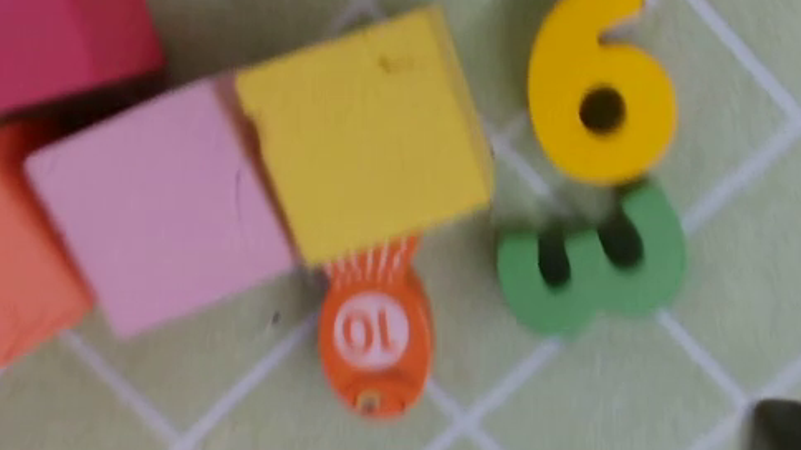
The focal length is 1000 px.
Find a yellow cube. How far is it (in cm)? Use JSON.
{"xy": [366, 123], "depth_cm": 16.7}
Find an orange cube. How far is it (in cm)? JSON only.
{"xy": [23, 293], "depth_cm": 17.2}
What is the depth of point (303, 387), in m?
0.214
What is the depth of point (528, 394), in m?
0.213
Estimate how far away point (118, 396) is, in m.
0.214
